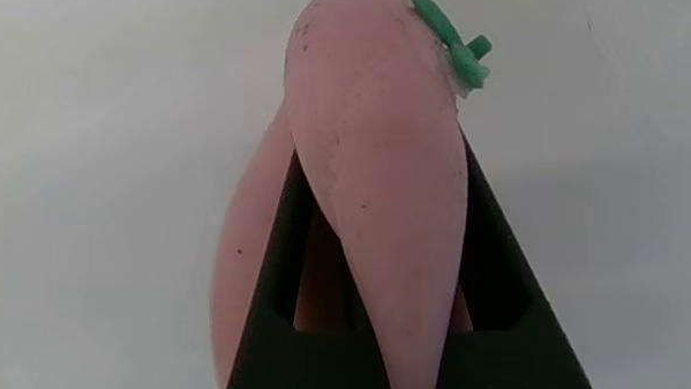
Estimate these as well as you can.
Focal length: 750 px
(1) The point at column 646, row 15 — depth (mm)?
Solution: Approximately 180 millimetres.
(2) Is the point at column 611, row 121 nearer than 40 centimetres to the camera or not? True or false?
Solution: True.
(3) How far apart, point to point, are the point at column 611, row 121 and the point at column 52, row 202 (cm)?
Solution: Approximately 14.4 centimetres.
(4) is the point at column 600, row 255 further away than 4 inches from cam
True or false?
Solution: True.
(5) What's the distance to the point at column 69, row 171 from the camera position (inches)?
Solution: Approximately 7.5 inches.
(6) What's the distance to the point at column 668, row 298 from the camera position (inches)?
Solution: Approximately 7.9 inches.
